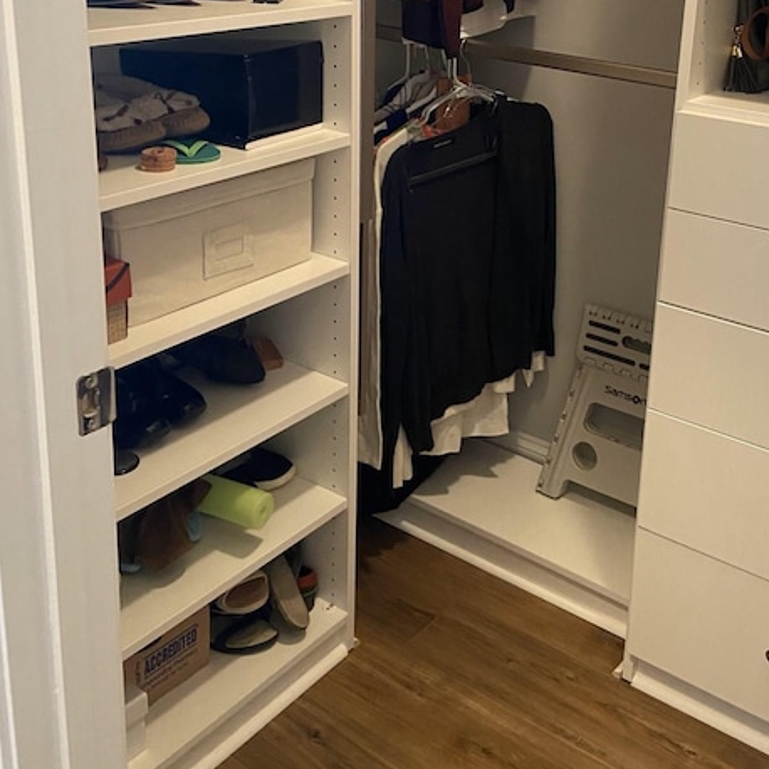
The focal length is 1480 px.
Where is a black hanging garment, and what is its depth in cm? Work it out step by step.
Pixel: (464, 264)
Endpoints: (390, 506), (504, 99)
Size in pixels = sqrt((504 - 390)^2 + (506 - 99)^2) = 423 px
Real size: about 78.6 cm
Depth = focal length * real size / size in pixels = 1480 * 78.6 / 423 = 275.0 cm
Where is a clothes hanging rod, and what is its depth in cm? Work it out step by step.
Pixel: (554, 59)
Endpoints: (376, 29), (675, 79)
Size in pixels = sqrt((675 - 376)^2 + (79 - 29)^2) = 303 px
Real size: about 53.6 cm
Depth = focal length * real size / size in pixels = 1480 * 53.6 / 303 = 261.8 cm
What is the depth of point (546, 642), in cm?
261.1
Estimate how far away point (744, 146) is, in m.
2.200
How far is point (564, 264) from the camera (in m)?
3.024
